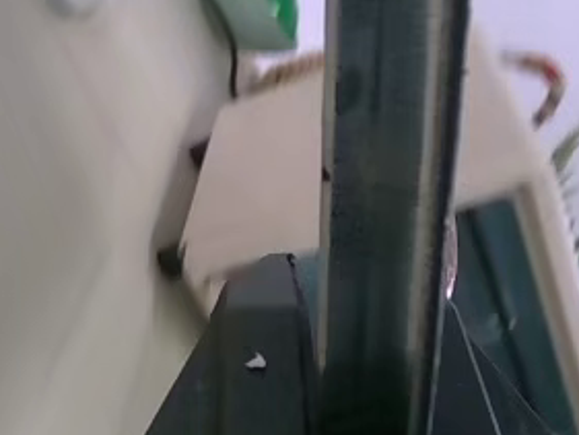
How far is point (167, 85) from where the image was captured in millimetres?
487

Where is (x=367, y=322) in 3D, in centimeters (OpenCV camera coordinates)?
(0.6, 0.8, 5.9)

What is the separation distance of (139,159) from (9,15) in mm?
109

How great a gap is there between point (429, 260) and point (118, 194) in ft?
1.079

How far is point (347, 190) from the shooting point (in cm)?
5.7

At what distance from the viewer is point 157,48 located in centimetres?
49.0

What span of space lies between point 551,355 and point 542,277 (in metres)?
0.055

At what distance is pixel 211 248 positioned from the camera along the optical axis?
1.211ft

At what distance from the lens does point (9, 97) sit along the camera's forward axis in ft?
1.002

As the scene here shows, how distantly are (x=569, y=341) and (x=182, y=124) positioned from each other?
249mm

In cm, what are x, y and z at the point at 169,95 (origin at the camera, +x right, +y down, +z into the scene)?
(-7.2, -7.3, 48.6)

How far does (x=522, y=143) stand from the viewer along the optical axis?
13.69 inches

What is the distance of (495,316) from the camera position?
1.372 ft

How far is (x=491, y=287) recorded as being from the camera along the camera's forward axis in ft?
1.342

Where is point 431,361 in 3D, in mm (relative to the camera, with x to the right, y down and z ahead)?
(10, 11, 61)

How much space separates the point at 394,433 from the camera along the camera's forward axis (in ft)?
0.202
